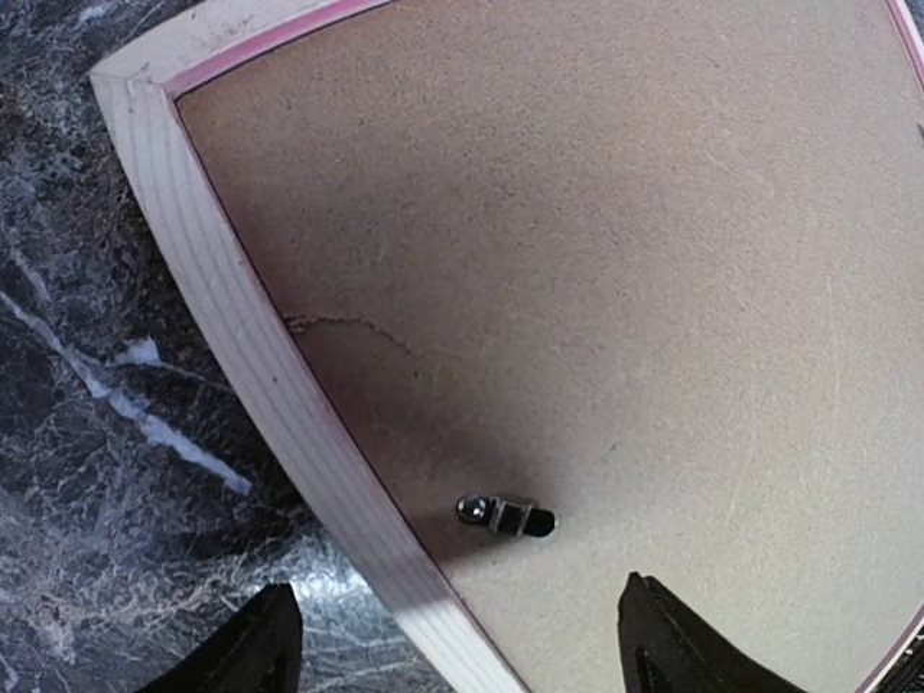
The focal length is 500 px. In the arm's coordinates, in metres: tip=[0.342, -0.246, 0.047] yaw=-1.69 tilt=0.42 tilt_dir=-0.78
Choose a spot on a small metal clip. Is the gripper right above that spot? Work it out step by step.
Small metal clip: pixel (506, 516)
Where the gripper would land: (429, 547)
Offset right in the image ~ 0.020 m
Offset up in the image ~ 0.006 m
Image right, in the arm's axes = (cos(yaw), sin(yaw)) = (cos(-1.69), sin(-1.69)) = (-0.119, -0.993)
Image up, in the arm's axes = (-sin(yaw), cos(yaw)) = (0.993, -0.119)
Move = offset right * image right + offset up * image up = 0.020 * (-0.119, -0.993) + 0.006 * (0.993, -0.119) = (0.004, -0.021) m
New position = tip + move = (0.342, -0.246) + (0.004, -0.021) = (0.346, -0.267) m
Distance to move = sqrt(0.004**2 + (-0.021)**2) = 0.021 m
Lined up (within 0.02 m)? 0.021 >= 0.02, so no
